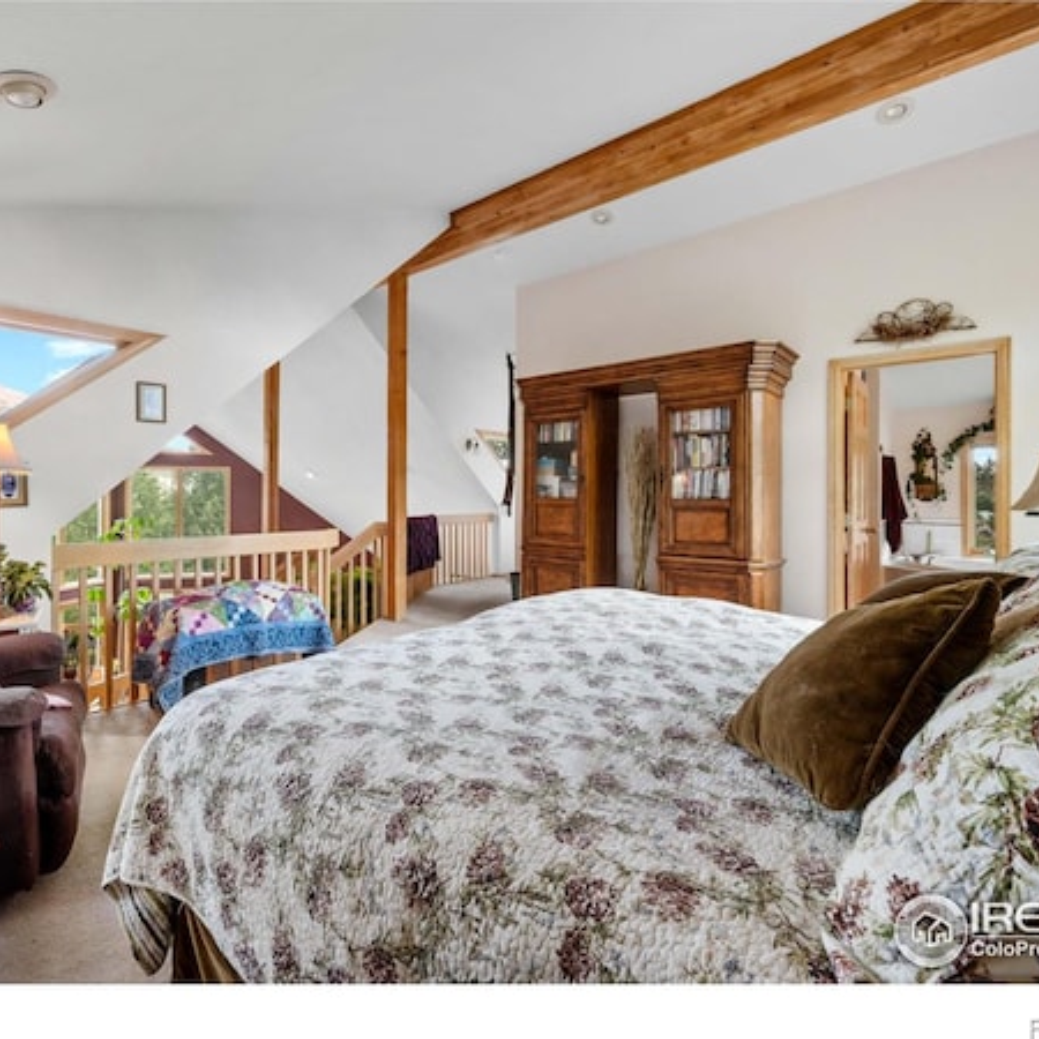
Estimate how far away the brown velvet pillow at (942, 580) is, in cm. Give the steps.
Edge pixels: (880, 588), (1026, 582)
Physical size ≈ 28.1 cm
Apparent size = √((1026 − 880)² + (588 − 582)²) = 146 px
Focal length ≈ 670 px
Depth = focal length × physical size ÷ apparent size = 670 × 28.1 ÷ 146 = 129.0 cm
